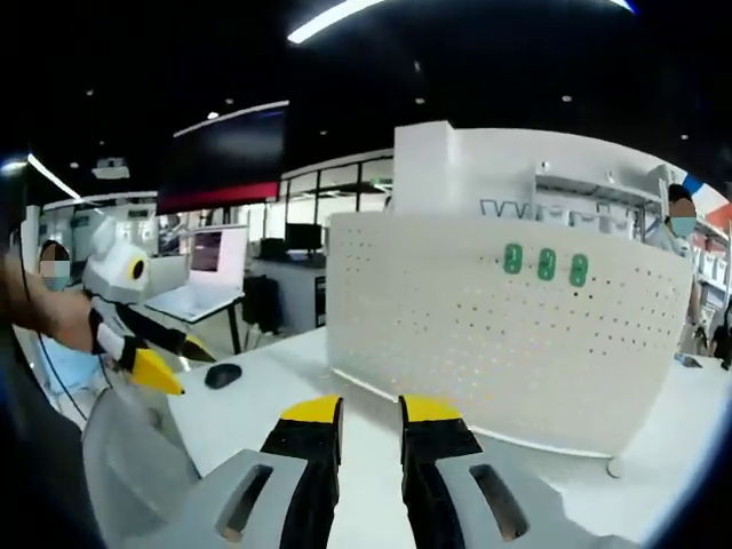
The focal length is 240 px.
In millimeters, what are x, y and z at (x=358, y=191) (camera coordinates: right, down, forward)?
(-205, -1595, 4004)

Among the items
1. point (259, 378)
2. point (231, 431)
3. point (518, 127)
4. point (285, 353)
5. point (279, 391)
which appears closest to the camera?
point (231, 431)

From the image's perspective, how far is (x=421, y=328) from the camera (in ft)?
1.33

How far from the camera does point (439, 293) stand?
37.8cm

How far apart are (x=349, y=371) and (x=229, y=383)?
28.4 cm

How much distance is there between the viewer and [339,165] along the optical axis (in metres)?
4.19

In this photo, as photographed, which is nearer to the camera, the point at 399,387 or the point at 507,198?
the point at 399,387

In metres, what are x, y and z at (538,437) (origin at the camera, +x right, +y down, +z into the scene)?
(0.294, 0.271, 0.283)

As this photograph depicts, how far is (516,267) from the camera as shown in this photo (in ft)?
0.98

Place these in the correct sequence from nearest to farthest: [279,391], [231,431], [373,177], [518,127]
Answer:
[231,431]
[279,391]
[518,127]
[373,177]

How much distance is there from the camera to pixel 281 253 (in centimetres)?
294.2

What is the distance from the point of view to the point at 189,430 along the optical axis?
0.912ft

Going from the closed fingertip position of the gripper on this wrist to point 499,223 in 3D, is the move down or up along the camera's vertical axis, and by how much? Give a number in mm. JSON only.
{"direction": "up", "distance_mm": 141}

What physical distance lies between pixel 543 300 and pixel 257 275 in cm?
302.2

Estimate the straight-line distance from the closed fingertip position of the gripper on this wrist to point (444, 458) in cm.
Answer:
7.0

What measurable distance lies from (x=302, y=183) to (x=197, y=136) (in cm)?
461.9

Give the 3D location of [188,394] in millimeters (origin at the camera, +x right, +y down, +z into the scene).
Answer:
(-393, 239, 372)

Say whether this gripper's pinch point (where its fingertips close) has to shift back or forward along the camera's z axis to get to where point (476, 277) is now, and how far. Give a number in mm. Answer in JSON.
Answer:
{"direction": "forward", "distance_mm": 211}

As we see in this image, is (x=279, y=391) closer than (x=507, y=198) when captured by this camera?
Yes

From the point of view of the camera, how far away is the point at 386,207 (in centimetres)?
277.1

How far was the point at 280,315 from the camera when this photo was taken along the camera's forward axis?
2.65 meters

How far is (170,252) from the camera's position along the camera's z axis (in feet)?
10.59

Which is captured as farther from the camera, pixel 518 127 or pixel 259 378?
pixel 518 127

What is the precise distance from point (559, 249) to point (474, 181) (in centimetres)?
268.1

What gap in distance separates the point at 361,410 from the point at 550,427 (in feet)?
1.18

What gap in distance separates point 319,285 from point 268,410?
2.01m

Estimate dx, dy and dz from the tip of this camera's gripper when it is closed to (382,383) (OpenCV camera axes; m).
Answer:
(0.014, 0.154, 0.348)
